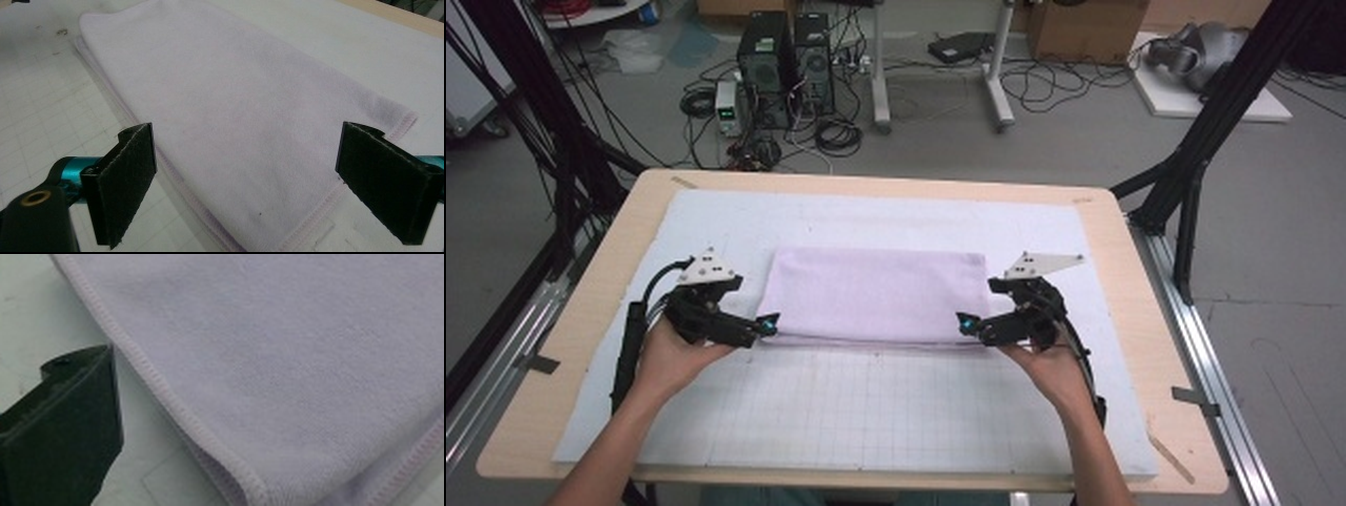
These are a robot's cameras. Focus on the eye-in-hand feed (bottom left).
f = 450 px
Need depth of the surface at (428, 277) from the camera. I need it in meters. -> 0.214 meters
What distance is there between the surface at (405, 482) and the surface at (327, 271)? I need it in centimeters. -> 11.0 centimeters
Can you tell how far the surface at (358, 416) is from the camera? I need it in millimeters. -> 176 millimeters
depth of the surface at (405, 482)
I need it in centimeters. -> 16.6 centimeters
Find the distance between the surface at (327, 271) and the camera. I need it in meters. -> 0.221 meters
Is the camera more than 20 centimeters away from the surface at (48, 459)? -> no
